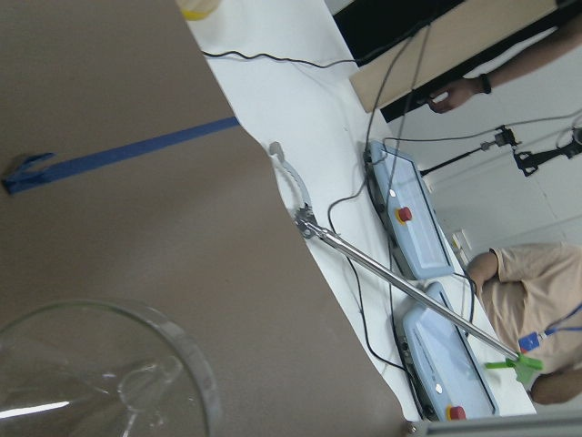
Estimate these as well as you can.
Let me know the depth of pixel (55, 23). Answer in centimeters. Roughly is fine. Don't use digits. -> Twenty-nine centimetres
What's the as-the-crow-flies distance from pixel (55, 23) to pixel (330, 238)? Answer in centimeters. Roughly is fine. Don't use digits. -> Forty-three centimetres
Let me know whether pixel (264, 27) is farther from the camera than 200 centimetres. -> No
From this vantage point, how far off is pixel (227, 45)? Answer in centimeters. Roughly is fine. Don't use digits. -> Sixty-four centimetres
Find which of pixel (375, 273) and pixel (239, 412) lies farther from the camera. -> Pixel (375, 273)
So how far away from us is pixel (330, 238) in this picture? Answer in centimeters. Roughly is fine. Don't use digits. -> Sixty-two centimetres
